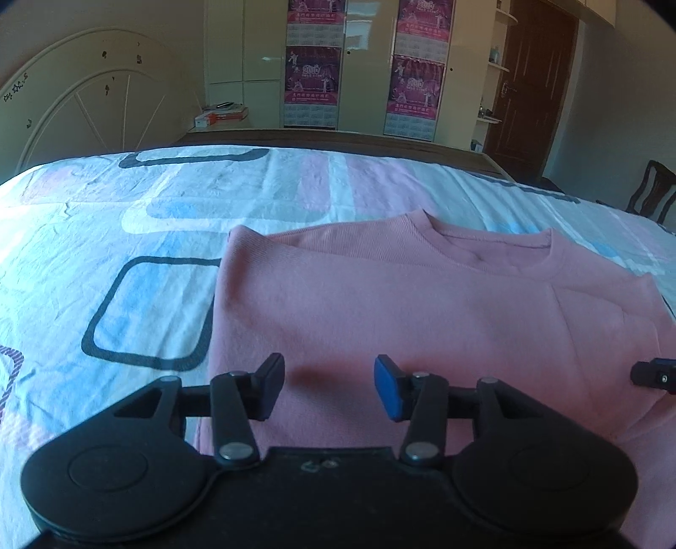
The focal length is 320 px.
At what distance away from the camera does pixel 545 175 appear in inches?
108.25

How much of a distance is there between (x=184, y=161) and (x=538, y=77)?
3.35 metres

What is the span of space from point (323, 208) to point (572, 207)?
42.5cm

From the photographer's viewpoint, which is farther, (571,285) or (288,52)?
(288,52)

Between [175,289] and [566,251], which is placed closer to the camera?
[175,289]

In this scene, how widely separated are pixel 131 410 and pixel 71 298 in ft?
0.69

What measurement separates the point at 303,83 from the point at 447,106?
3.577 ft

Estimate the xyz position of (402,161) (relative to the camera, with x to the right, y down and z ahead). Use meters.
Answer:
(0.107, -0.188, 0.438)

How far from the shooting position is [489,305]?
21.7cm

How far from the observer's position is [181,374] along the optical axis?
17.3cm

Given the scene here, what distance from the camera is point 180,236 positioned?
27.0 centimetres

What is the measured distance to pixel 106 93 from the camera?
840mm

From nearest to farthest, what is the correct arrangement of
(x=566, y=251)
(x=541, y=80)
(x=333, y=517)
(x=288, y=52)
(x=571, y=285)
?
(x=333, y=517) → (x=571, y=285) → (x=566, y=251) → (x=288, y=52) → (x=541, y=80)

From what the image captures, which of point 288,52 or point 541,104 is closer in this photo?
point 288,52

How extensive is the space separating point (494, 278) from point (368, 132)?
224.5 cm

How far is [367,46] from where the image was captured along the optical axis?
171.3cm

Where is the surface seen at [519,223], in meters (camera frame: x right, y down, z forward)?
(0.231, -0.078, 0.331)

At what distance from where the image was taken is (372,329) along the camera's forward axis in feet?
0.66

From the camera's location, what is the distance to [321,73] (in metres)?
1.86

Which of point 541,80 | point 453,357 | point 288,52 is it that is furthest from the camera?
point 541,80

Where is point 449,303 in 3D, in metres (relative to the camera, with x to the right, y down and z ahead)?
(0.088, 0.012, 0.222)

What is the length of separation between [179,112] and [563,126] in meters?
3.53

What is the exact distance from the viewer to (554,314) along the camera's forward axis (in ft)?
0.68
